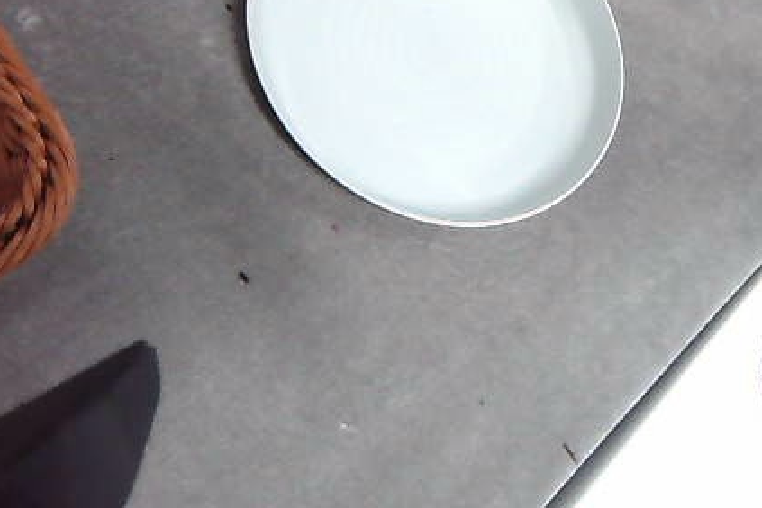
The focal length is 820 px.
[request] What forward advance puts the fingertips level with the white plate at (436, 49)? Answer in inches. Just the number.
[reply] 11.3
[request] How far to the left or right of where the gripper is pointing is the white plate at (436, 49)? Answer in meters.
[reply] left 0.014
